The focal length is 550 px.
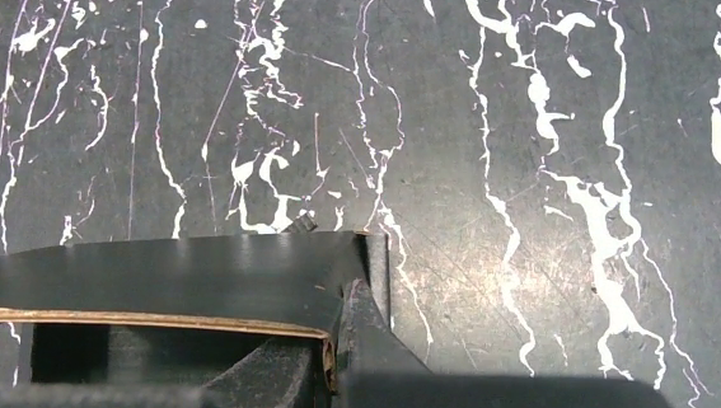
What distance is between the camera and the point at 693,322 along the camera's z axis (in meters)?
0.202

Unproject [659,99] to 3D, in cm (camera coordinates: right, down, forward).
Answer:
(12.2, -4.2, 22.5)

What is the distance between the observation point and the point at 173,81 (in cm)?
24.8

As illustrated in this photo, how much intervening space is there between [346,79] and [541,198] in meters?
0.096

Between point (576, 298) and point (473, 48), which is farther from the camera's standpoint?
point (473, 48)

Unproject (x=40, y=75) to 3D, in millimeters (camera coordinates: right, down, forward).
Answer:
(-147, -59, 255)

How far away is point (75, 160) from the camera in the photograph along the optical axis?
243 mm

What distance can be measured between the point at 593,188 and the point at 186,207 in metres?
0.167

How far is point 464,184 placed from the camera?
0.734 feet

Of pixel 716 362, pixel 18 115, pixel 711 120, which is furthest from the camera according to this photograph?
pixel 18 115

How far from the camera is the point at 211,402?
0.040 meters

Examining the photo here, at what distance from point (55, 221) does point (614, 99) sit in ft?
0.791

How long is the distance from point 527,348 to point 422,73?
0.121 m

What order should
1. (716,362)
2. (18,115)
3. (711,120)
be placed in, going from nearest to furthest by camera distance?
(716,362), (711,120), (18,115)

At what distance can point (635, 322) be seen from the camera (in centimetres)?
20.4

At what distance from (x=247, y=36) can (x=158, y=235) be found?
96 mm

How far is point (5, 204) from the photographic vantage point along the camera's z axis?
0.241m

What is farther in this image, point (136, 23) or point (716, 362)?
point (136, 23)

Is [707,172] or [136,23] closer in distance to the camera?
[707,172]

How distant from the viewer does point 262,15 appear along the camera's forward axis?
0.826 ft

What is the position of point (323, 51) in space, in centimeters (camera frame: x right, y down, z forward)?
(-1.6, -6.6, 24.4)

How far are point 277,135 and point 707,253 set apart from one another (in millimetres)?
177

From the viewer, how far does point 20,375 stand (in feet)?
0.726
